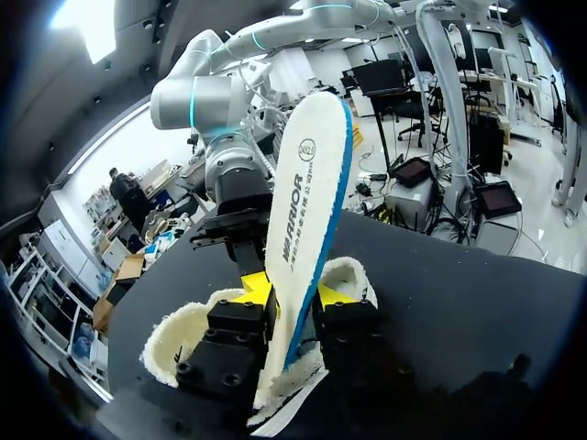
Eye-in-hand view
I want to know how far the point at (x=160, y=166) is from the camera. 134.3in from the camera.
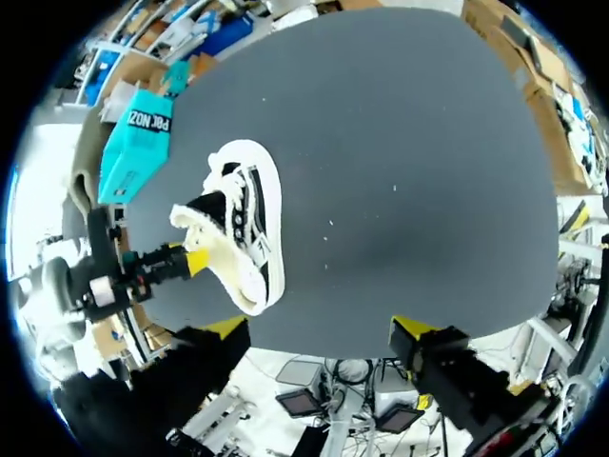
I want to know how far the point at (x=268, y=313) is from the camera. 12.5in from the camera.
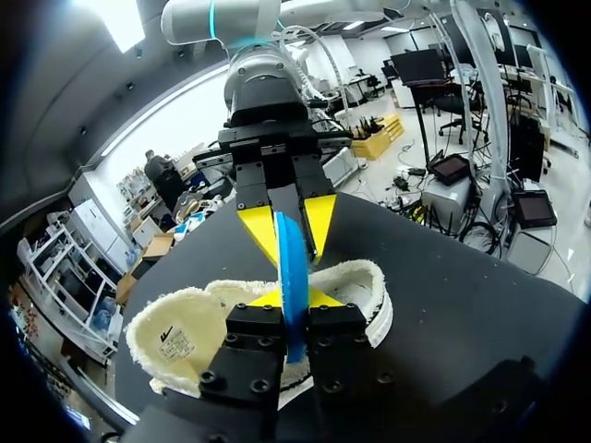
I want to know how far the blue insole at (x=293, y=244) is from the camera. 3.3in from the camera.
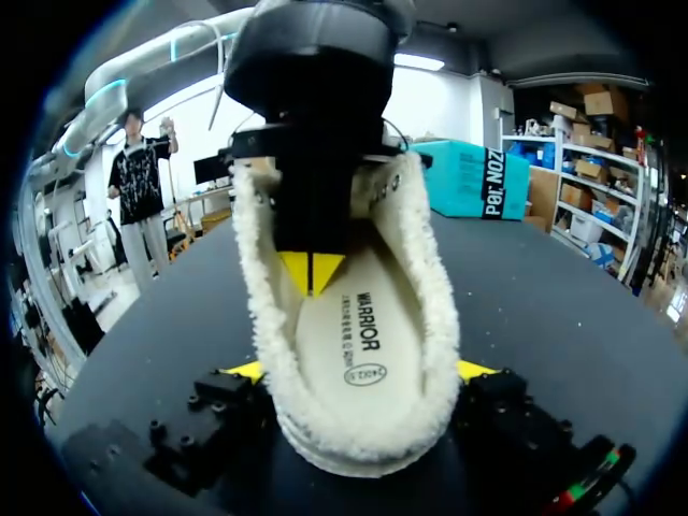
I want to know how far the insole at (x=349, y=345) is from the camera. 3.8in from the camera.
